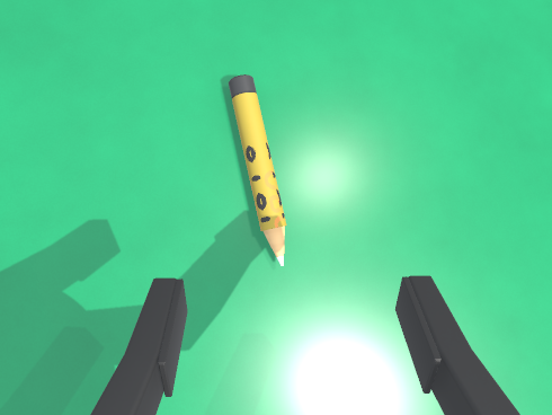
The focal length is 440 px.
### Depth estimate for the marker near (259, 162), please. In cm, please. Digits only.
22.7

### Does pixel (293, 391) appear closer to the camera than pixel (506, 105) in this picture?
Yes

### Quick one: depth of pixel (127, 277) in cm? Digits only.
21.8

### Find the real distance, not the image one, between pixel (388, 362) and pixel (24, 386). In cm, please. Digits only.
18.4

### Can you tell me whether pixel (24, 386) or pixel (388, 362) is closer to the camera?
pixel (24, 386)

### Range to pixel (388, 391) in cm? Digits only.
24.3

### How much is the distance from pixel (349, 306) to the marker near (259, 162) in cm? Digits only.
9.4

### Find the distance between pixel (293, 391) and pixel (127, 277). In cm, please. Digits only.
10.4

